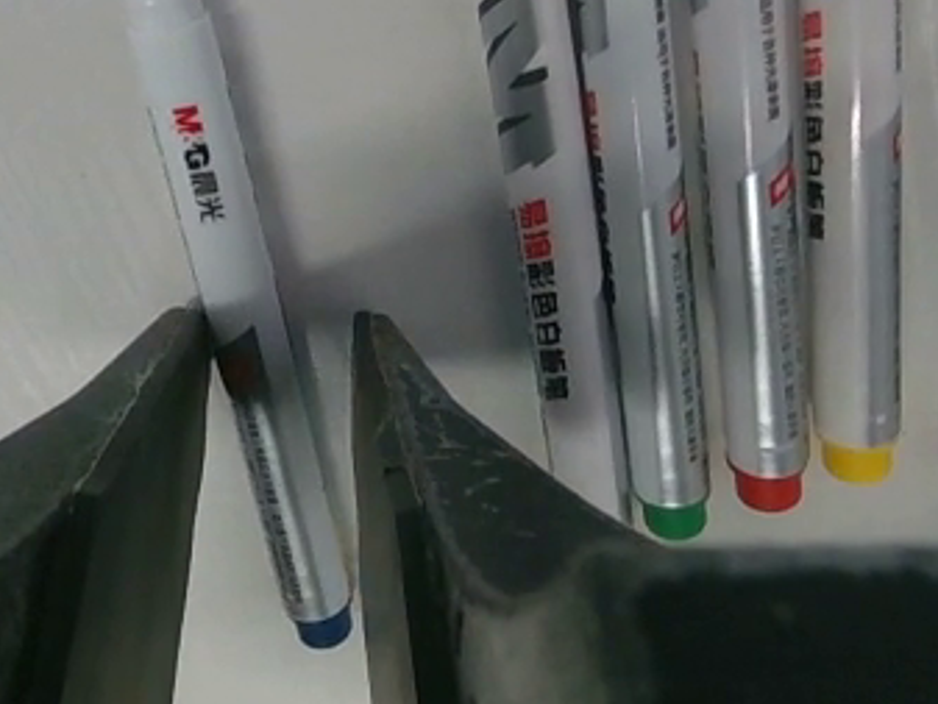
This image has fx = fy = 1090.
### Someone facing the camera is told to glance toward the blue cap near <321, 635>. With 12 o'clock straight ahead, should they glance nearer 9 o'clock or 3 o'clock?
3 o'clock

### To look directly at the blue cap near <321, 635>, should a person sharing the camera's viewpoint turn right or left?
left

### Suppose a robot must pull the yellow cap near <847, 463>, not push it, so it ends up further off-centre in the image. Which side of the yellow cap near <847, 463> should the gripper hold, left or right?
right

